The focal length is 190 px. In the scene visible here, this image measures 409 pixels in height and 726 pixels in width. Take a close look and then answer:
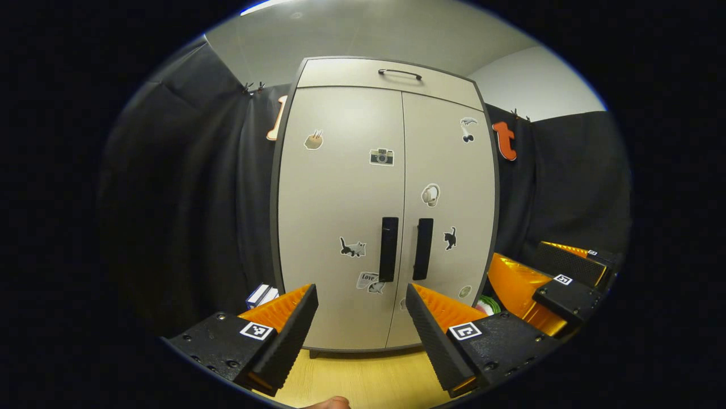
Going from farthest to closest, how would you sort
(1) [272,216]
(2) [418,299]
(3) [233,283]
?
(3) [233,283] → (1) [272,216] → (2) [418,299]

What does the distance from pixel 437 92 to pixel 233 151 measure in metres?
0.87

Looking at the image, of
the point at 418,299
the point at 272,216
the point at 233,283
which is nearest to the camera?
the point at 418,299

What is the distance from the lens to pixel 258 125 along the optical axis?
2.368 feet

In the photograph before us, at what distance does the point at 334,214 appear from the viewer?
1.104ft

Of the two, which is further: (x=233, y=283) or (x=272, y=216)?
(x=233, y=283)

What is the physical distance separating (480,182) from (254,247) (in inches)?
35.53

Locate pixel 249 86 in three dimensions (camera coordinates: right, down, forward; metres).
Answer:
(-0.638, -0.759, 0.641)

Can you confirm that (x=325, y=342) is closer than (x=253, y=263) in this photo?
Yes

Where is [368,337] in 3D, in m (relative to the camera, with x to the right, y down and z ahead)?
(0.014, 0.394, 0.366)

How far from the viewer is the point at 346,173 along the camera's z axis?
33.6 cm

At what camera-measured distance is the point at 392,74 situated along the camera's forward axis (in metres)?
0.34

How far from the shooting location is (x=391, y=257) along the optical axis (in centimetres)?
31.1

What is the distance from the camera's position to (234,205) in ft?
2.31

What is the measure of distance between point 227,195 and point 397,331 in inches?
34.20

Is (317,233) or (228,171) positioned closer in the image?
(317,233)

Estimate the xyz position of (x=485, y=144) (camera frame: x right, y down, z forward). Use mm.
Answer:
(299, -173, 349)

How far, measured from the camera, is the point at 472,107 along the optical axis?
349 mm

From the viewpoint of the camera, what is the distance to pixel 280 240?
330 mm

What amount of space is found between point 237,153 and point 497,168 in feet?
3.40

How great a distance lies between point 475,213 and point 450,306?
319 mm

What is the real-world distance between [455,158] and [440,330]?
1.225 feet

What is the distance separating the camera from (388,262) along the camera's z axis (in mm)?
312
